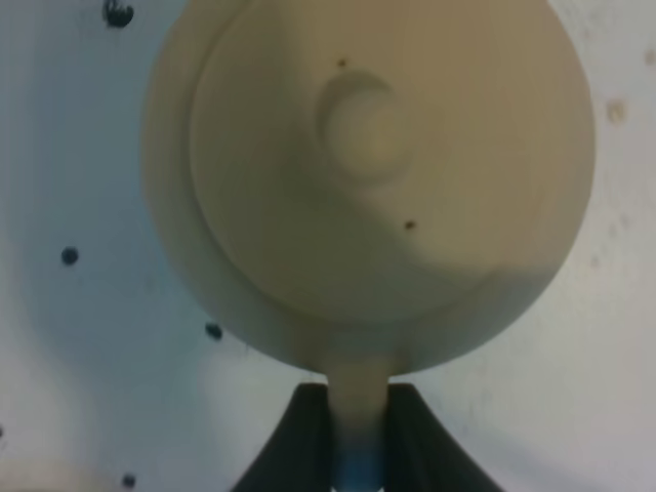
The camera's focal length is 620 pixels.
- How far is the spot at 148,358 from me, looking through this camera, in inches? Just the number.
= 9.2
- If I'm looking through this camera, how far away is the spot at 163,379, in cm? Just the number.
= 23.4
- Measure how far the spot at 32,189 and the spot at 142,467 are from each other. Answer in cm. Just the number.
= 11.3
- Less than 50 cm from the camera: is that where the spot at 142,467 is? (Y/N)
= Y
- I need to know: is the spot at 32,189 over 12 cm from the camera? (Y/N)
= Y
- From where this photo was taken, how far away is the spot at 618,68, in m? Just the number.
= 0.191
